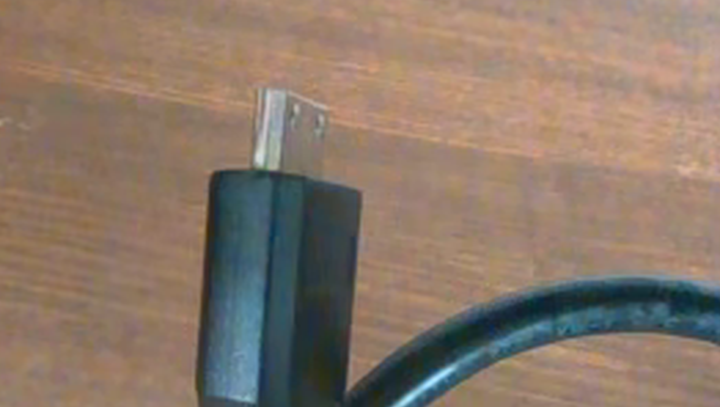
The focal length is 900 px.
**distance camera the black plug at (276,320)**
7.7 cm.

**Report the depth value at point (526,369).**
37.8 cm.

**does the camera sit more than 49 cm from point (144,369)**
No.

